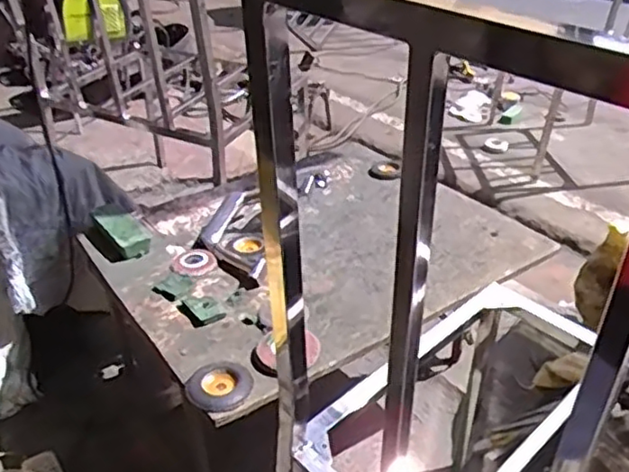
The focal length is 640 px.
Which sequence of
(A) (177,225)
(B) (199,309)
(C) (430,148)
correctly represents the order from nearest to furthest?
(C) (430,148) → (B) (199,309) → (A) (177,225)

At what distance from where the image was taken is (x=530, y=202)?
2.55 m

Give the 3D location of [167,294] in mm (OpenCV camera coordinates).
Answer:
(-260, 103, 1129)

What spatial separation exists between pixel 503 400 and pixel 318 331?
0.62m

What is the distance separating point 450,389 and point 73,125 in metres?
1.90

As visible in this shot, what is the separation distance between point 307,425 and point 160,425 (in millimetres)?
600

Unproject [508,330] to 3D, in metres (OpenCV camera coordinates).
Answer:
(0.497, 0.241, 1.637)

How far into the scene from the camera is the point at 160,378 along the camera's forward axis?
154.2 centimetres

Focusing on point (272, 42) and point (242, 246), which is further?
point (242, 246)

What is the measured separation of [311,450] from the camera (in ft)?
2.53

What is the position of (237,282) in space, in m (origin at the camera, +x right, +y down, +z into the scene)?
(-0.141, 0.085, 1.170)

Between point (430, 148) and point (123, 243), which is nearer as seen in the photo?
point (430, 148)

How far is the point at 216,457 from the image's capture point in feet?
4.09

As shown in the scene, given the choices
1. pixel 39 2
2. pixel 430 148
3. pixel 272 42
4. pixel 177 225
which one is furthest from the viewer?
pixel 39 2

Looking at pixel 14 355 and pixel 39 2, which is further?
pixel 39 2

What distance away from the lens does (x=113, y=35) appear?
8.314 feet

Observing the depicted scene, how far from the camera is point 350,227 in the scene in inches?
52.55

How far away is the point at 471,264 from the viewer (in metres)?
1.20

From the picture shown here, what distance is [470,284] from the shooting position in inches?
44.07

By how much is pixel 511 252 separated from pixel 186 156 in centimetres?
162.3

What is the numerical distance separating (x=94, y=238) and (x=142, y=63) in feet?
4.46

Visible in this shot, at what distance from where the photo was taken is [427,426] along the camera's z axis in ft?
4.56

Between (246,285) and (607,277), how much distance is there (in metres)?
0.85
